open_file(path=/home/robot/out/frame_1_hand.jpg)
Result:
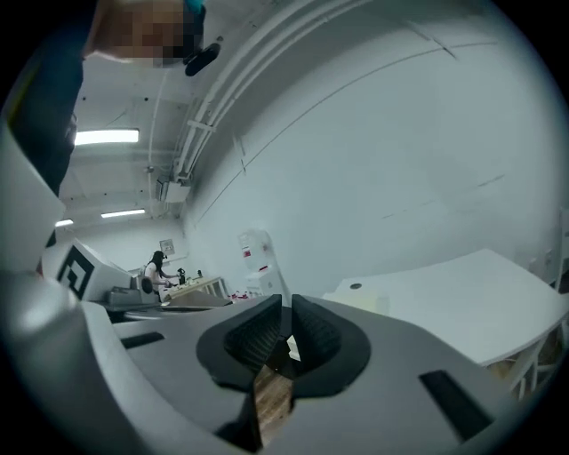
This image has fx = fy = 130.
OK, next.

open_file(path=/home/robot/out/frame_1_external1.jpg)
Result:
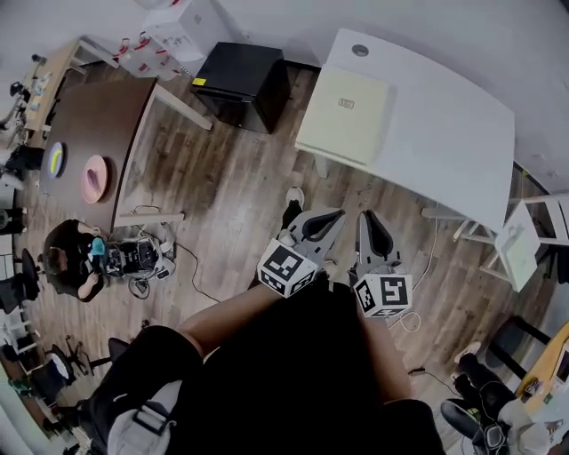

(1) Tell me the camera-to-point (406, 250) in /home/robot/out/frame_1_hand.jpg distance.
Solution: 2.3ft
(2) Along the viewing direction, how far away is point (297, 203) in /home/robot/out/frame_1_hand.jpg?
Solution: 3.9ft
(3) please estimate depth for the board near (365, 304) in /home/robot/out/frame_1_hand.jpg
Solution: 1.6ft
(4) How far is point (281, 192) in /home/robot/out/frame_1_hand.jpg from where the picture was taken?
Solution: 4.2ft
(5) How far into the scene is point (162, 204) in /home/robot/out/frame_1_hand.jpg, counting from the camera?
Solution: 10.7ft
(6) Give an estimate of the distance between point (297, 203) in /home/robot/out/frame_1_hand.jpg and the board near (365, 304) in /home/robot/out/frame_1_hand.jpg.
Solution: 3.1ft
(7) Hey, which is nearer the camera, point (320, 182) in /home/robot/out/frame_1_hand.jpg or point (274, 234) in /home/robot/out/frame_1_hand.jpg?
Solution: Point (320, 182) in /home/robot/out/frame_1_hand.jpg
